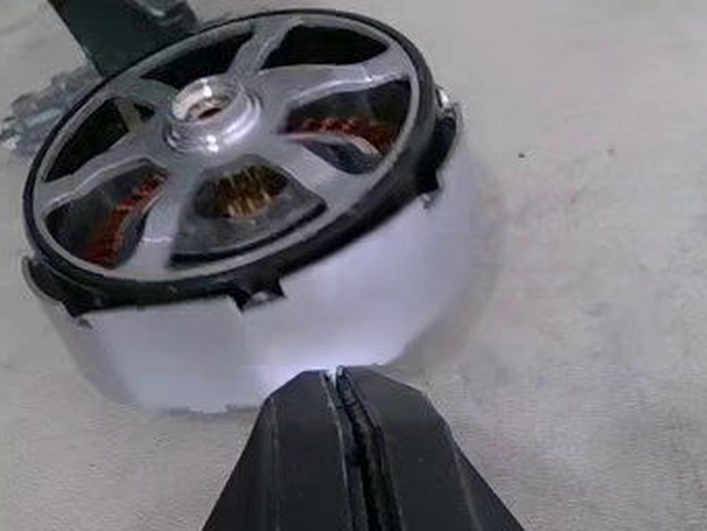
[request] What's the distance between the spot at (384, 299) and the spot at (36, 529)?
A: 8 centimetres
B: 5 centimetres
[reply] A: 8 centimetres
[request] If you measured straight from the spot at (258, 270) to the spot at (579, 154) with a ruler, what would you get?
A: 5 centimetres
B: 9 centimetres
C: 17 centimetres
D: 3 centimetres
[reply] B: 9 centimetres
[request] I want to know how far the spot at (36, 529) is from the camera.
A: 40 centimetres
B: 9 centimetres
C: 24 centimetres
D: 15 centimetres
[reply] D: 15 centimetres
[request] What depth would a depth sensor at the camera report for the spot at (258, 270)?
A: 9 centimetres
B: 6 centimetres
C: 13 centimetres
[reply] C: 13 centimetres
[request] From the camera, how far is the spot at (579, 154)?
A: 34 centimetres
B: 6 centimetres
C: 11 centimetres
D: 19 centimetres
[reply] D: 19 centimetres
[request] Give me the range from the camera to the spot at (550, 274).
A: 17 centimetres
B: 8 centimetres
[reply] A: 17 centimetres
